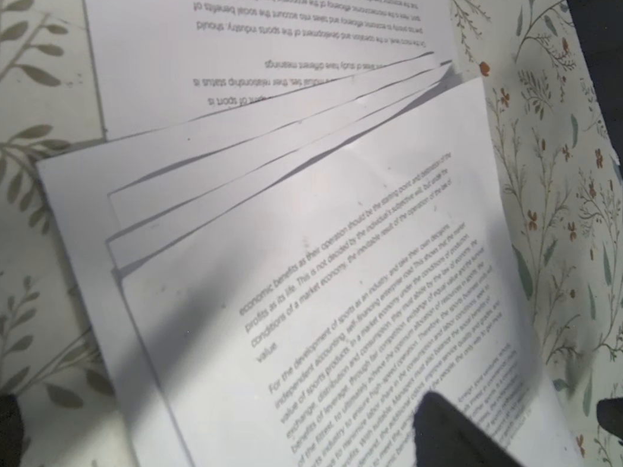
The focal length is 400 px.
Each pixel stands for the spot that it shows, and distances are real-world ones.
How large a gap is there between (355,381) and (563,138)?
0.27 m

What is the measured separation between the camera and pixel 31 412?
9.1 cm

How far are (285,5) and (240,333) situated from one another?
0.388 ft

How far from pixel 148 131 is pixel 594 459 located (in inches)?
14.05

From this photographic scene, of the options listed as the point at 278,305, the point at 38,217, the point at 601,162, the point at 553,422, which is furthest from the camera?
the point at 601,162

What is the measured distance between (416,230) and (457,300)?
0.143 ft

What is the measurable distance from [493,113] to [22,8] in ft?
0.85

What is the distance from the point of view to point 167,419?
11.7 cm

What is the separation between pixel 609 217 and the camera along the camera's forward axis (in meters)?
0.40

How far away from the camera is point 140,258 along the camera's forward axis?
0.364 feet

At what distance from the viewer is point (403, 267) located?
19.8 cm

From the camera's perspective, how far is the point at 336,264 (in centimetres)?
16.7

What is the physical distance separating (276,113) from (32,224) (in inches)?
3.62

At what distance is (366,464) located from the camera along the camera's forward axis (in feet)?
0.57

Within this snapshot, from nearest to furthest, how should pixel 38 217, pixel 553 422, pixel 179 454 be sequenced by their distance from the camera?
pixel 38 217 < pixel 179 454 < pixel 553 422

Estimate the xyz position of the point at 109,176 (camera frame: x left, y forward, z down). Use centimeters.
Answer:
(5.8, 10.5, -1.5)

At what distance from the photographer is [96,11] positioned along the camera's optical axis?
4.00 inches

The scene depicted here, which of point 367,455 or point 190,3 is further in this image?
point 367,455

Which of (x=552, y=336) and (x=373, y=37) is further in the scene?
(x=552, y=336)

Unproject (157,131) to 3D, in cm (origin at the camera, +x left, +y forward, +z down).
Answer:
(4.7, 11.5, -3.0)

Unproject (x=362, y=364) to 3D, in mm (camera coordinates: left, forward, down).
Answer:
(-18, 176, 48)

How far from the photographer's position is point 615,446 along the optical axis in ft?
1.18

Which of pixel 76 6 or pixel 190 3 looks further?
pixel 190 3
